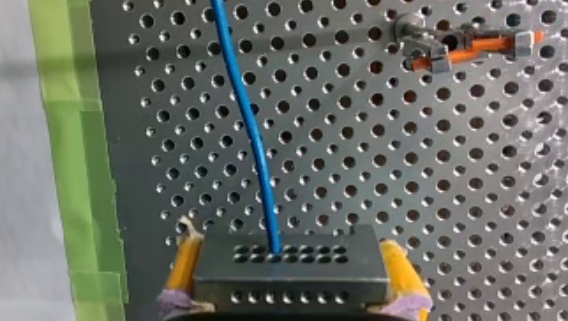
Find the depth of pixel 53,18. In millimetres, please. Roughly 342 millimetres.
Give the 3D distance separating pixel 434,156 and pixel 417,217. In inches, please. ~1.8 inches
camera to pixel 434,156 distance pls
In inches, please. Its depth is about 13.5 inches.
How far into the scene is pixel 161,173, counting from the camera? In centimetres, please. I'd estimate 36.4 centimetres.
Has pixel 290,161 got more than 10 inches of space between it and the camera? Yes
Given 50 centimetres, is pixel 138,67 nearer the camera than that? Yes
